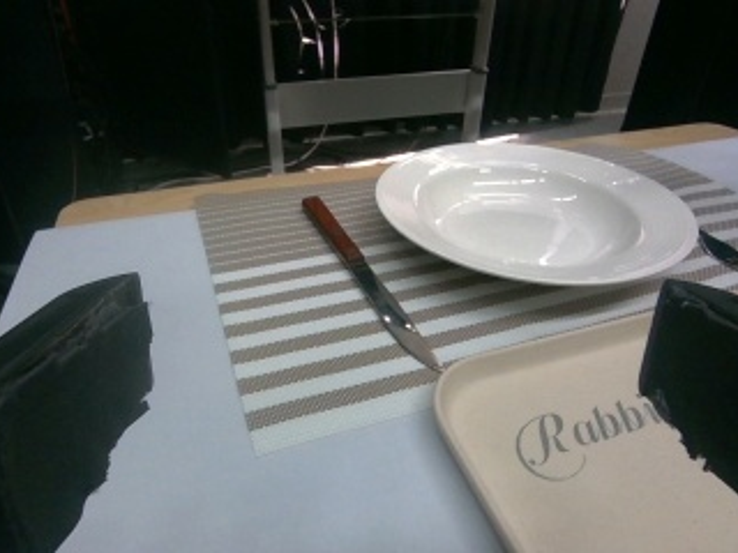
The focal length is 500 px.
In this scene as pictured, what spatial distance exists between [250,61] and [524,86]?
4.374ft

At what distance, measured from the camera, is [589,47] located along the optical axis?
2.48m

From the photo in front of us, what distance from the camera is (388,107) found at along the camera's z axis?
1.79 meters

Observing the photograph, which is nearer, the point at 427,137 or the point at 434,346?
the point at 434,346

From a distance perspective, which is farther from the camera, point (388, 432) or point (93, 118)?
point (93, 118)

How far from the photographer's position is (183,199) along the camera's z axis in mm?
455

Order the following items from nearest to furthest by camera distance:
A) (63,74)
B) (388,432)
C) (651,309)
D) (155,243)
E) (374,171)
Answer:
(388,432), (651,309), (155,243), (374,171), (63,74)

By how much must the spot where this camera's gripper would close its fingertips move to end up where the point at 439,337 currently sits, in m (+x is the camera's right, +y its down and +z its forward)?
(0.035, 0.027, 0.172)

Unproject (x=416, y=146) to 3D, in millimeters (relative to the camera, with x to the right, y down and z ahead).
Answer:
(204, -568, 2198)

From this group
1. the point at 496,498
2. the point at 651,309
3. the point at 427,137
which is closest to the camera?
the point at 496,498

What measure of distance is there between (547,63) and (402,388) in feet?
8.51

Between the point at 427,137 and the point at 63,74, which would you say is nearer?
the point at 63,74

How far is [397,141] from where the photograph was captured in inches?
88.48

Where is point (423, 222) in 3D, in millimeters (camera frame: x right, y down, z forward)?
(38, -38, 354)

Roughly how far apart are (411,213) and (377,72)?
5.995 feet

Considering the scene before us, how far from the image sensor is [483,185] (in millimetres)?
419

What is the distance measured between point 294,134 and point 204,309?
1.94 m

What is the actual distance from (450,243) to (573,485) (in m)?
0.18

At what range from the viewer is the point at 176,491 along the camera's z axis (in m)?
0.20

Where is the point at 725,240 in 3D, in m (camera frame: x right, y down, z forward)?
(0.266, -0.027, 0.382)

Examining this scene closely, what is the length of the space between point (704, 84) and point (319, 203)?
1.24m

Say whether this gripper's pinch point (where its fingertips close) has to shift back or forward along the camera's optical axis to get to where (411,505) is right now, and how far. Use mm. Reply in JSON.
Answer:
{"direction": "forward", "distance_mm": 89}

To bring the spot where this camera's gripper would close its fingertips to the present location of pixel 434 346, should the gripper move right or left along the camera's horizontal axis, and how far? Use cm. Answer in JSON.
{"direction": "right", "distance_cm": 3.1}

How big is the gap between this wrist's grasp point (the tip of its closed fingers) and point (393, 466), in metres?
0.13

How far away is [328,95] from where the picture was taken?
1.72 m

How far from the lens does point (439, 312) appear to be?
305mm

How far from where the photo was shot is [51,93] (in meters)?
1.15
